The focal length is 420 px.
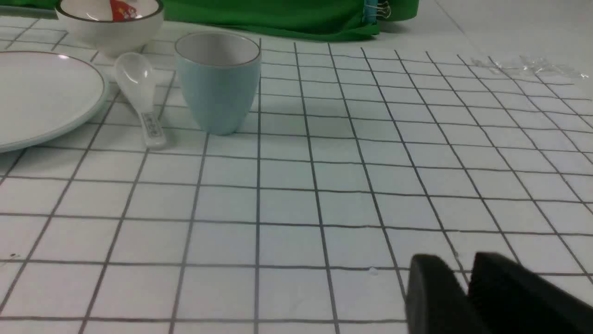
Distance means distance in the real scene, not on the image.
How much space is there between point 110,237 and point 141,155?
9.3 cm

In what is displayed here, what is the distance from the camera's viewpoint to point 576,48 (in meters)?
0.71

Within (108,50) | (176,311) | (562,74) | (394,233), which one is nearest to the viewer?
(176,311)

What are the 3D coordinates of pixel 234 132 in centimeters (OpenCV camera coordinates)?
(-6.8, -4.0, 40.1)

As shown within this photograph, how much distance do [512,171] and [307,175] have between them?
0.652ft

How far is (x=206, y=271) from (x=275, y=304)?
51 mm

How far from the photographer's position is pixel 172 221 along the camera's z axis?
0.30 metres

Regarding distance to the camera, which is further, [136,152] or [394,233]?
[136,152]

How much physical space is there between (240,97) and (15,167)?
0.18 m

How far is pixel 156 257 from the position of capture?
0.913ft

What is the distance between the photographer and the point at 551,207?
36.7 centimetres

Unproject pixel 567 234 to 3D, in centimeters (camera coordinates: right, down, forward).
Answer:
(21.2, 4.8, 34.1)

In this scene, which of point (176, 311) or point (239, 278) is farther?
point (239, 278)

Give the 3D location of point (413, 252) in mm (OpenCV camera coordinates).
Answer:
(79, 57, 307)

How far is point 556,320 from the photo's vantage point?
3.18 inches

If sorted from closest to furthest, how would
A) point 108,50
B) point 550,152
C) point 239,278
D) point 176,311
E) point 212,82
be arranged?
point 176,311
point 239,278
point 212,82
point 550,152
point 108,50

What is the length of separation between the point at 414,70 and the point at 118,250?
434 millimetres

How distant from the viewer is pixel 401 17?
65.0cm

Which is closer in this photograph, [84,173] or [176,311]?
[176,311]

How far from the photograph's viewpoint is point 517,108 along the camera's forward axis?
19.96 inches

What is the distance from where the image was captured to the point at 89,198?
0.31 m

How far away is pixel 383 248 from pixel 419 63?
0.36 metres

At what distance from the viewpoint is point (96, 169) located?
1.111 ft
